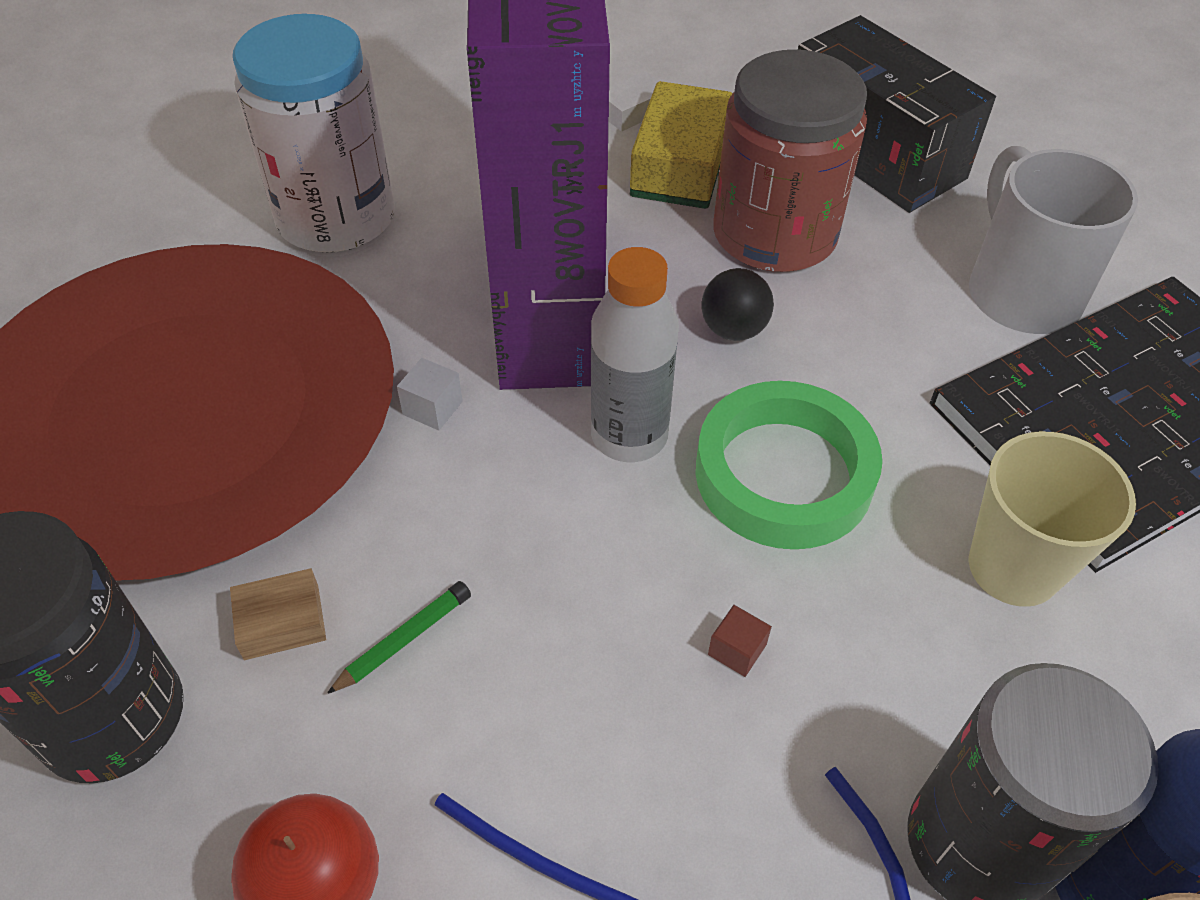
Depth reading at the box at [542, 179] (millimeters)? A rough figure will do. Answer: roughly 542 mm
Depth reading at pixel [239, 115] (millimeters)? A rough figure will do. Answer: roughly 836 mm
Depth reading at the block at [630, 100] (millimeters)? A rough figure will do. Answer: roughly 823 mm
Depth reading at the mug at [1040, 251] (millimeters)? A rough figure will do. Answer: roughly 653 mm
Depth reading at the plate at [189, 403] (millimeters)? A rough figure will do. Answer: roughly 653 mm
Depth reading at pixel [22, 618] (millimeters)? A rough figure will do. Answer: roughly 416 mm
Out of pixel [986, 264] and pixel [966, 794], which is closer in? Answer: pixel [966, 794]
